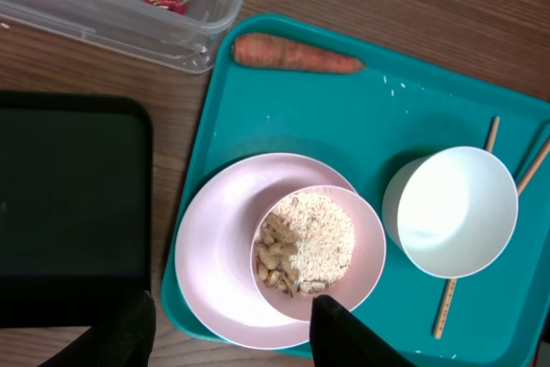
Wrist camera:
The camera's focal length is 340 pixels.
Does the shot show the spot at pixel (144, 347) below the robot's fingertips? yes
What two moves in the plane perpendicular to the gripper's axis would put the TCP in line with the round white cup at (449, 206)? 22.0 centimetres to the right / 9.5 centimetres down
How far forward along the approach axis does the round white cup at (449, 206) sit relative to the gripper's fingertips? 22.9 centimetres
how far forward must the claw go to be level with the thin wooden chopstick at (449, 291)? 20.3 centimetres
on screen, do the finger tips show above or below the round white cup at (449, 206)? below
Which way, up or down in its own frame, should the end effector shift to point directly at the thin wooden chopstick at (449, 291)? down
